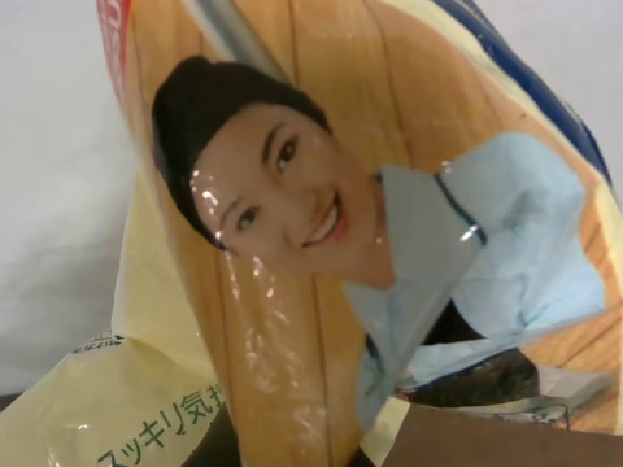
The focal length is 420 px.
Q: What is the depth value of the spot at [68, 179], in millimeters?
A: Roughly 187mm.
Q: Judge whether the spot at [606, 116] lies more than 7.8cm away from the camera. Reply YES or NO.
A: YES.
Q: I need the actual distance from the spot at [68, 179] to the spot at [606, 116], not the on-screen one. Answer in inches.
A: Close to 9.4in.
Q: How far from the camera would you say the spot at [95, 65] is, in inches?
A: About 5.9in from the camera.
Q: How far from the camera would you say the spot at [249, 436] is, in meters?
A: The camera is 0.061m from the spot at [249, 436].
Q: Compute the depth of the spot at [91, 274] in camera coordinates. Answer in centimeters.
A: Close to 23.7cm.
